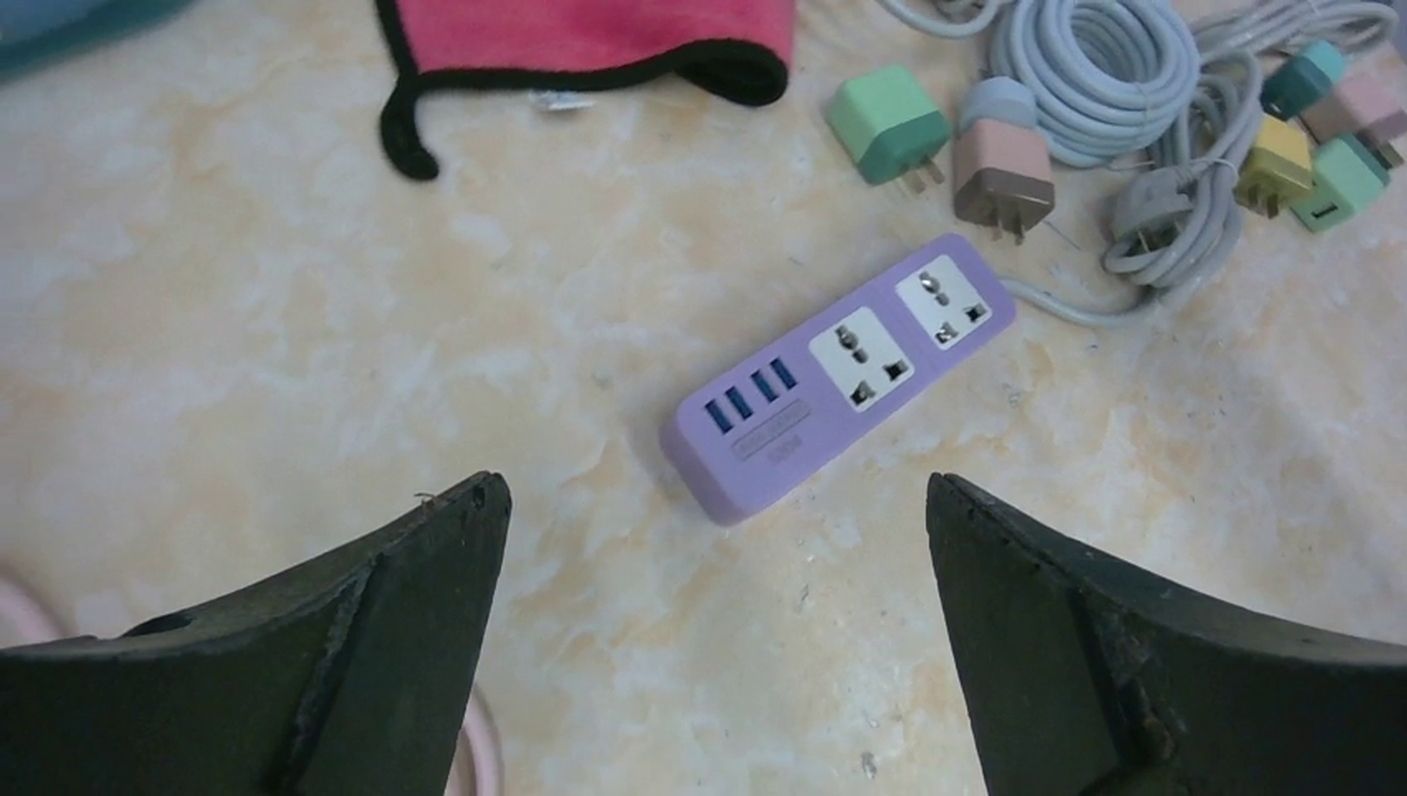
If the yellow plug seen at (x=1276, y=169) and the socket seen at (x=754, y=431) were towed in a line straight toward the camera, would the yellow plug seen at (x=1276, y=169) be in front?
1: yes 2: no
2: no
Turn the photo upside down with a half-turn. Is the socket seen at (x=754, y=431) then to the left or right of the yellow plug seen at (x=1276, y=169)?
1: right 2: left
1: right
To get rid of the yellow plug seen at (x=1276, y=169) with a single half-width crop, which side should I cut away, right or left?
1: left 2: right
2: right
